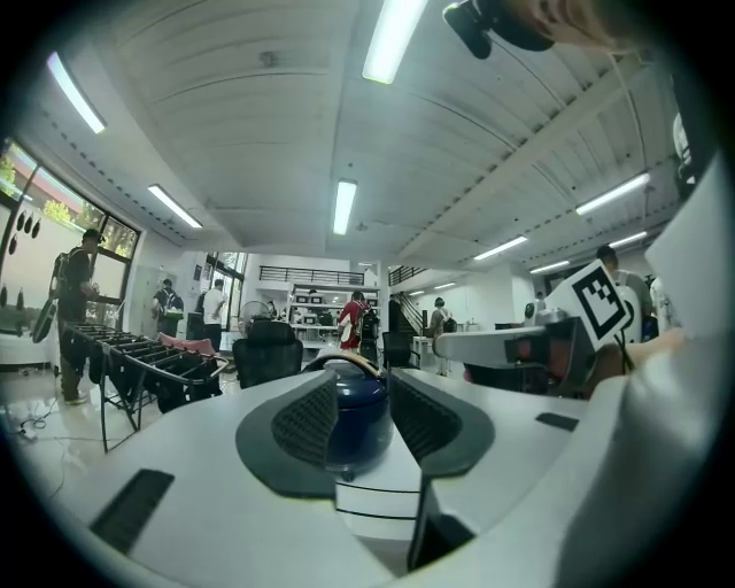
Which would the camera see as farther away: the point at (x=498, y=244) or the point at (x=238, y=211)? The point at (x=498, y=244).
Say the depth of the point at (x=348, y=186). 1.66 m.
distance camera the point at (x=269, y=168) 1.68 m.
